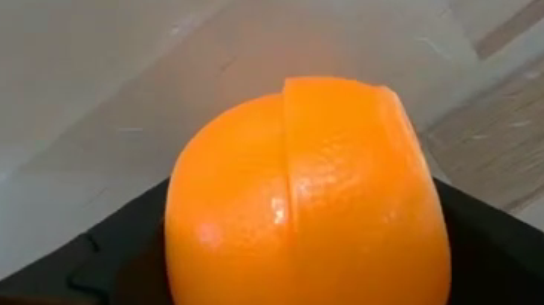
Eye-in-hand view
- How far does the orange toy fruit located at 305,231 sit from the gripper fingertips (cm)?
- The orange toy fruit located at 305,231 is 4.0 centimeters away.
